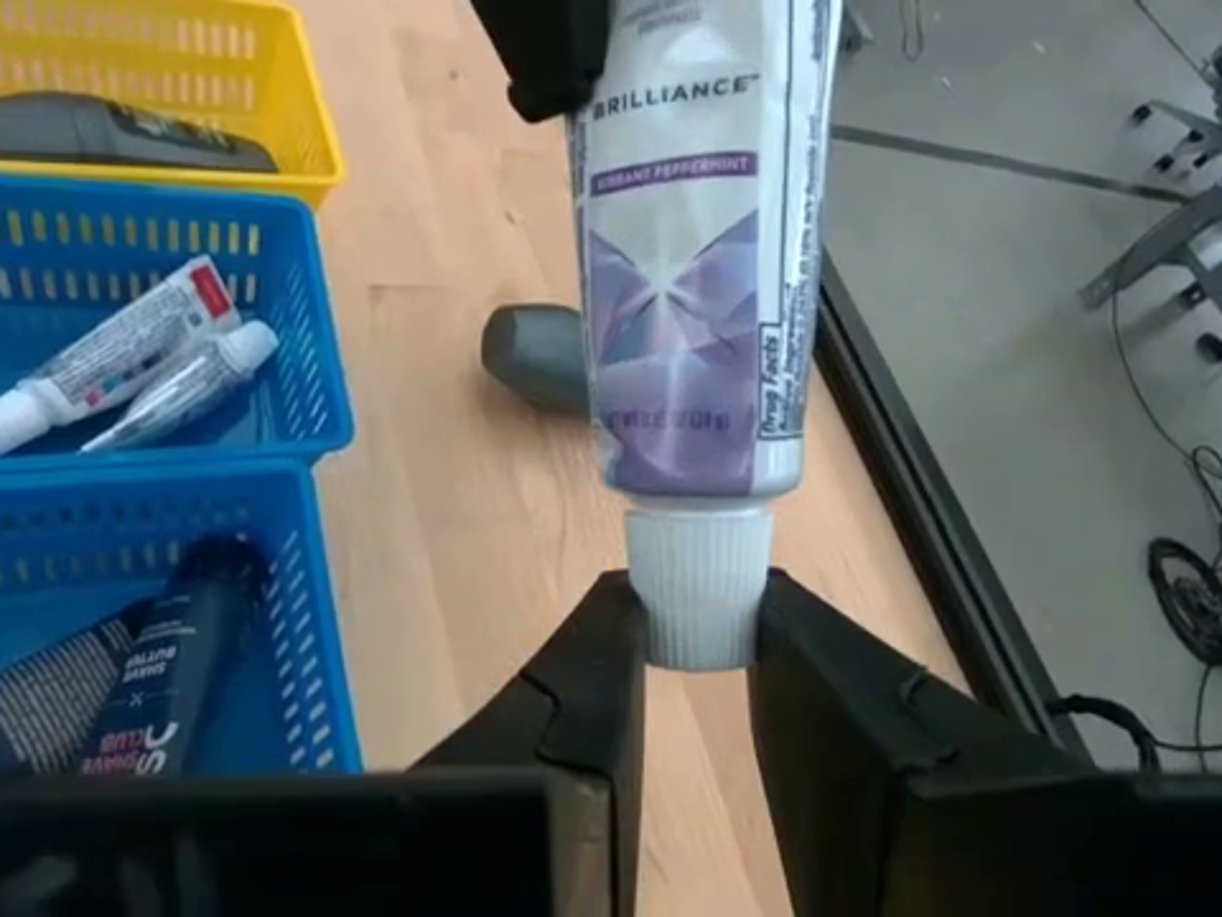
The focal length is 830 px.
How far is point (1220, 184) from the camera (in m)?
2.345
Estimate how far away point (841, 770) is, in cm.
6.8
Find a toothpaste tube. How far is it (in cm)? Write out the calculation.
Location: (701, 126)
Edge pixels: (586, 321), (809, 338)
Apparent size = √((809 - 586)² + (338 - 321)²) = 224 px
True size ≈ 2.6 cm
Distance from the camera = focal length · true size / apparent size = 830 · 2.6 / 224 = 9.6 cm
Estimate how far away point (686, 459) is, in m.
0.092
